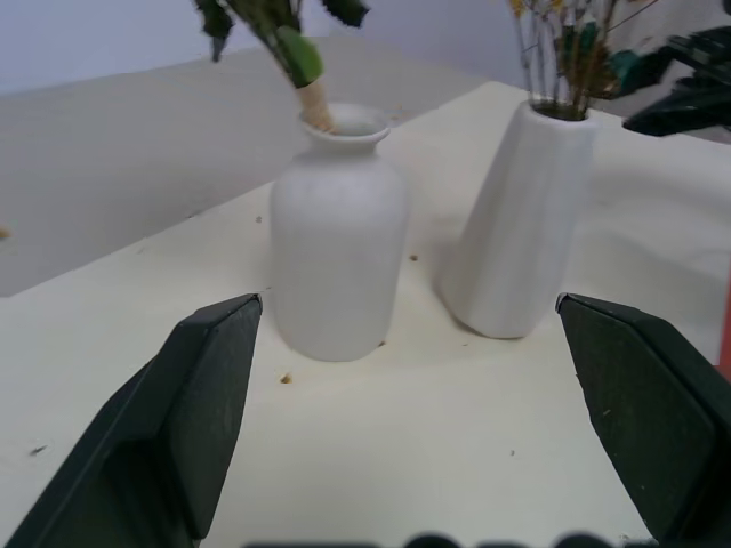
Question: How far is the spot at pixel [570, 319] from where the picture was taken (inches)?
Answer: Roughly 3.9 inches.

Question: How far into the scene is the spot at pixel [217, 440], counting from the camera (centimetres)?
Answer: Roughly 7.4 centimetres.

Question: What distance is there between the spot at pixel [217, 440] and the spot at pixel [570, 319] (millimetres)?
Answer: Roughly 76 millimetres.

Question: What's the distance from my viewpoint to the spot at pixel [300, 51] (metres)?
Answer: Roughly 0.189 metres.

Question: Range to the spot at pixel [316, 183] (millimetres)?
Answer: Roughly 219 millimetres.

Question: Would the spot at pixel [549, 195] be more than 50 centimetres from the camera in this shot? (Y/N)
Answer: N.

